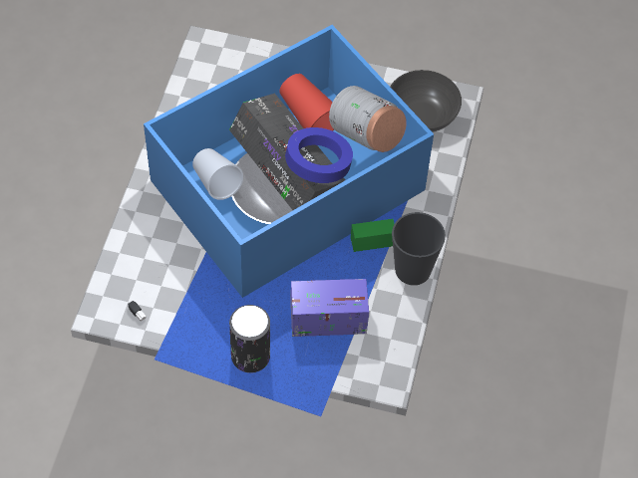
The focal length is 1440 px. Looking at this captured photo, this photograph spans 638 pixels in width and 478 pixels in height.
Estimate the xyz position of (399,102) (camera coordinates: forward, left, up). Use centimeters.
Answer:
(251.6, -14.0, 23.9)

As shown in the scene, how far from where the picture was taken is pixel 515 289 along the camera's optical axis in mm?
3446

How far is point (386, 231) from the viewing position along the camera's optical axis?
2.519 m

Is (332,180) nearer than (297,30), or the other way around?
(332,180)

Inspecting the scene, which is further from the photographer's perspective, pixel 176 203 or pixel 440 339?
pixel 440 339

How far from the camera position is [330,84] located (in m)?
2.727

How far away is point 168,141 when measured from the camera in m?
2.549

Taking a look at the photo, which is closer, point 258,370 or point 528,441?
point 258,370

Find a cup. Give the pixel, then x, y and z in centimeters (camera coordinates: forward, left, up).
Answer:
[418, 242], at (251.6, -17.3, -0.6)

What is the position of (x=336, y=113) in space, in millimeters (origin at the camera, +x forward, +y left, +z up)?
(2507, -30, 219)

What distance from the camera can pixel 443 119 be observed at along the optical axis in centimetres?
270.4

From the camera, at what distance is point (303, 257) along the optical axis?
2.521 m

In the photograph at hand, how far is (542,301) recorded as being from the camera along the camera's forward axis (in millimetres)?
3430

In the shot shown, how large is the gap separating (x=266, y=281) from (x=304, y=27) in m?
1.514

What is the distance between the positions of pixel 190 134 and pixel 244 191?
0.140 meters

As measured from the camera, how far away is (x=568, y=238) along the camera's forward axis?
3.528 meters

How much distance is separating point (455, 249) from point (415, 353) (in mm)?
1086

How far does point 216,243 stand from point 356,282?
0.248 metres
